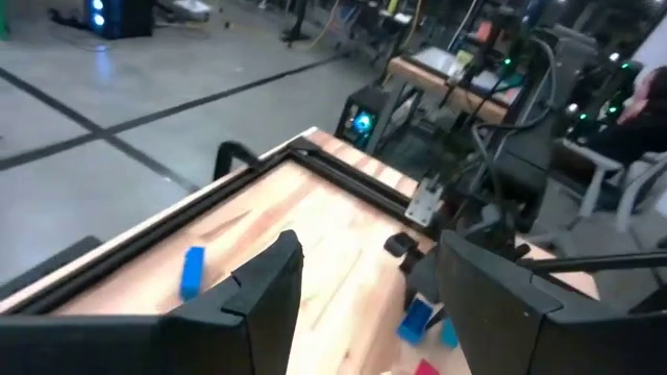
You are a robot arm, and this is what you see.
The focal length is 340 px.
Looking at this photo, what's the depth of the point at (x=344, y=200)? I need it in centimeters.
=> Its depth is about 69.4cm.
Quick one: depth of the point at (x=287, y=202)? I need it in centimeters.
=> Maybe 63.0cm.
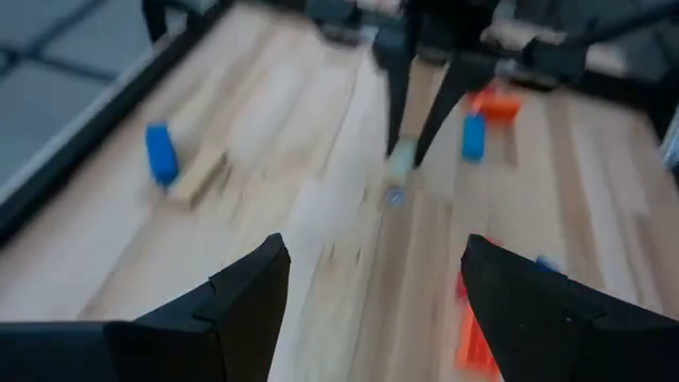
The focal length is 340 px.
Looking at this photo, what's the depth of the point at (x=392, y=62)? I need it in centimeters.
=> Its depth is about 23.0cm.
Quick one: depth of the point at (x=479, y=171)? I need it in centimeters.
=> Maybe 44.4cm.
